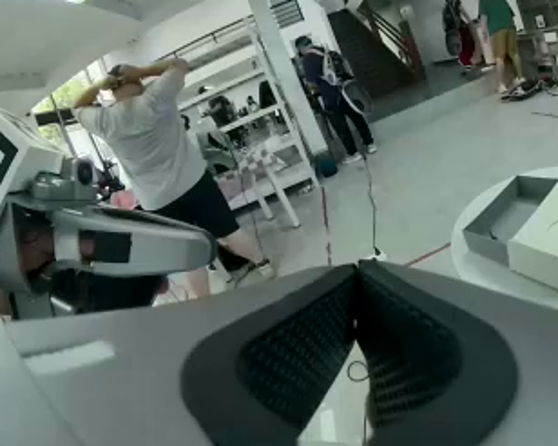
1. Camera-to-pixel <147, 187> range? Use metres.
around 1.87 metres
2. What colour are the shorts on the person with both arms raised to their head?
Black
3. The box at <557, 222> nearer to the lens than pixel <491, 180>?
yes
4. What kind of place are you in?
You are in a large indoor workspace with a pale floor, shelving and several people standing around.
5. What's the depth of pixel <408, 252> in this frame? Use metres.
around 1.73 metres
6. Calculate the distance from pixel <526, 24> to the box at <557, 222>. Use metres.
around 4.73 metres
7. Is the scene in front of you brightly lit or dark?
Brightly lit
